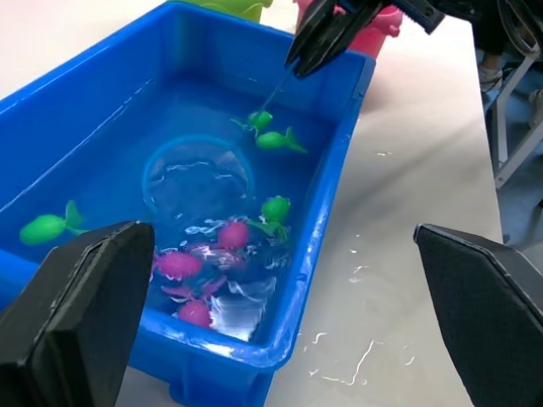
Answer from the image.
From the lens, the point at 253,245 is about 255 millimeters away.
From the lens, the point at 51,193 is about 252 millimeters away.
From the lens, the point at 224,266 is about 240 millimeters away.
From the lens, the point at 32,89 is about 228 millimeters away.
